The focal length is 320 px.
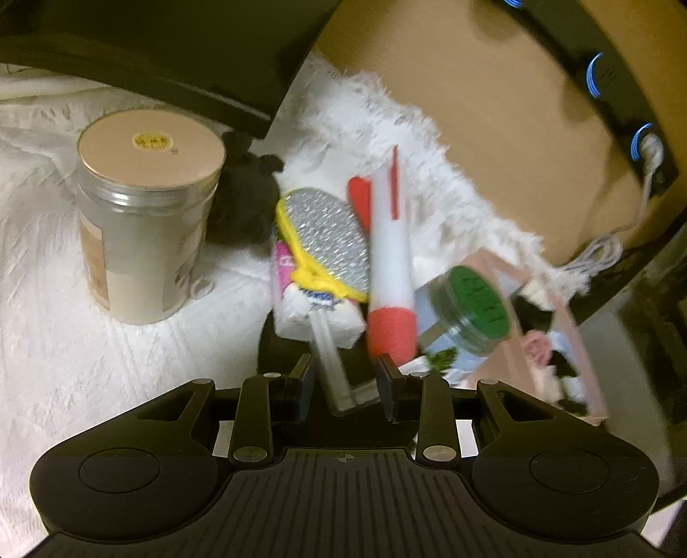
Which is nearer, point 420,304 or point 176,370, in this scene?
point 176,370

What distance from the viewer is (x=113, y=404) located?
0.126m

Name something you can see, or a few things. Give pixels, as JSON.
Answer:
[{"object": "clear plastic handle", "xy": [332, 365]}]

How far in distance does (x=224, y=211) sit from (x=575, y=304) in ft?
1.784

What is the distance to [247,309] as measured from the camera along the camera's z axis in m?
0.209

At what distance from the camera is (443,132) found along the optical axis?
0.313 metres

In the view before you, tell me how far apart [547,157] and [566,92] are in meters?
0.092

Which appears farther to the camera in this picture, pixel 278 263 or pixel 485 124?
pixel 485 124

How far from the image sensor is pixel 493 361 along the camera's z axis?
0.257 metres

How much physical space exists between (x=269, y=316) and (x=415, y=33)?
0.958 feet

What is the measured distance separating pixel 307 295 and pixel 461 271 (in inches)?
4.51

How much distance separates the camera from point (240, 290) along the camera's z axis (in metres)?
0.216

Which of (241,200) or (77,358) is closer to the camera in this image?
(77,358)

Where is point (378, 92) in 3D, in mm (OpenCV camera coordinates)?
(33, -183, 262)

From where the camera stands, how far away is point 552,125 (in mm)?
293

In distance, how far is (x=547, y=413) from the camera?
6.9 centimetres

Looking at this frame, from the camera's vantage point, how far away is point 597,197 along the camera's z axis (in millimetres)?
357

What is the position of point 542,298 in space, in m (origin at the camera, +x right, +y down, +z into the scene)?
(0.260, 0.015, 0.363)
